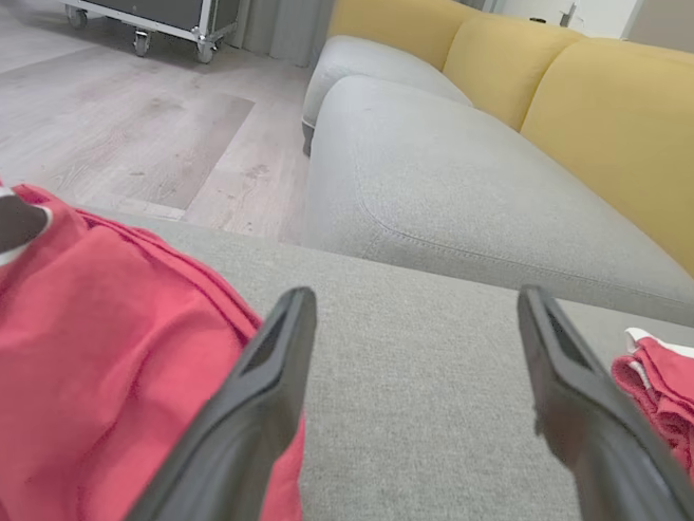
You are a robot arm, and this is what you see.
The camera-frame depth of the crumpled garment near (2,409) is 13.5 cm.
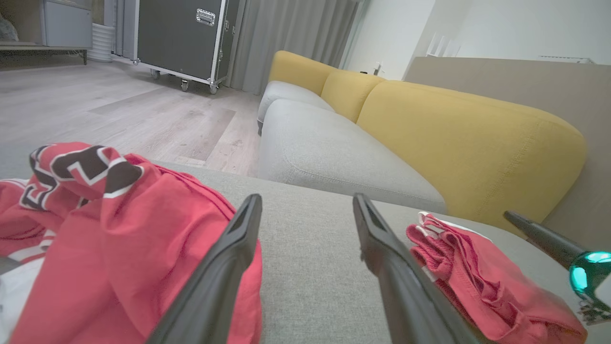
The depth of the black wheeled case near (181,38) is 205.0 cm.
